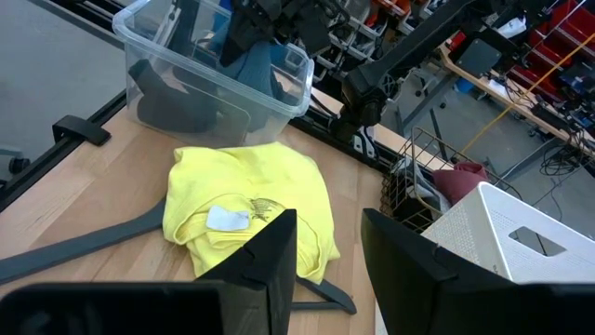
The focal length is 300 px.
> Report the distance the yellow cloth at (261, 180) lies ahead of the fingertips along the gripper's heading. [inches] Just the number.
11.6
> is the yellow cloth more right than the gripper fingers
Return a boolean.
False
